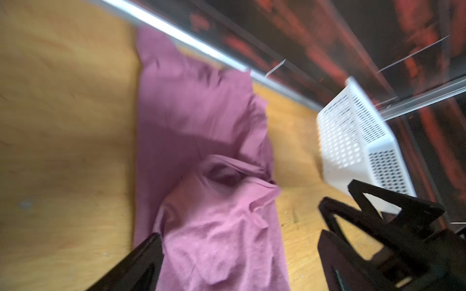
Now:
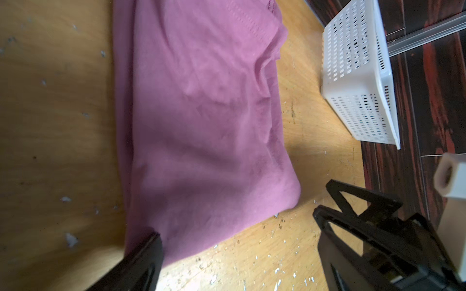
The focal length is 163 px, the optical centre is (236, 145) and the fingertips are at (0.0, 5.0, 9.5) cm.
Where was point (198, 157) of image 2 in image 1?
out of view
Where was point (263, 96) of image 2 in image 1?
[262, 228]
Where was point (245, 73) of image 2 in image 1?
[242, 219]
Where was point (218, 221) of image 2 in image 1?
out of view
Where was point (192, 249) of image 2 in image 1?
out of view
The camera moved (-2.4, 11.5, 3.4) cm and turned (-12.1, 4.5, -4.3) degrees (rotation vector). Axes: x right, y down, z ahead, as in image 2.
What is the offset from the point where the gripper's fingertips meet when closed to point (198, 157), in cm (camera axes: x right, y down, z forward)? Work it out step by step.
In image 1: out of view, so can't triangulate
Depth by eye ≈ 12.3 cm
Right of the camera = (x - centre x) · depth / focal length = (198 - 236) · 12.3 / 163 = -2.9 cm
Down from the camera = (y - centre y) · depth / focal length = (157 - 145) · 12.3 / 163 = 0.9 cm
From the fingertips = (right, down, depth) - fingertips = (-2.9, 0.9, 12.3) - (0.0, 5.0, 9.5) = (-2.9, -4.1, 2.8) cm
Is that point where the fingertips would close? no
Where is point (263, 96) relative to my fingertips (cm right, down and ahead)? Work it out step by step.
In image 1: (262, 228)
Lens distortion: small, but non-square pixels can throw off triangulation
Depth by eye ≈ 18.7 cm
Right of the camera ≈ 3.1 cm
Down from the camera ≈ -5.3 cm
From the fingertips = (right, down, depth) - fingertips = (3.1, -5.3, 18.7) - (0.0, 5.0, 9.5) = (3.1, -10.3, 9.2) cm
Is that point where the fingertips would close? no
